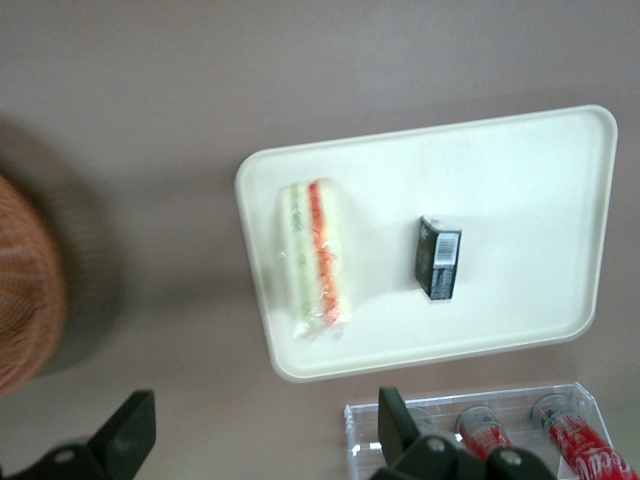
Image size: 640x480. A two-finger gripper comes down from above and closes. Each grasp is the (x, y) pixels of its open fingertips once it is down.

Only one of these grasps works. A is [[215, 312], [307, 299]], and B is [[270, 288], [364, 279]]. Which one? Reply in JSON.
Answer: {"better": "B", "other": "finger_hits_object"}

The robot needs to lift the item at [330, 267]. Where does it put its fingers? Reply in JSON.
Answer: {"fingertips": [[274, 292], [359, 267]]}

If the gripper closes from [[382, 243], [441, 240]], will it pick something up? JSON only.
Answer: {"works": false, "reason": "finger_hits_object"}

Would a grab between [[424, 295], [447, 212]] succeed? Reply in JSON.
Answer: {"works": true}

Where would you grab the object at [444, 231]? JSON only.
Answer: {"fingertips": [[396, 279], [472, 232]]}

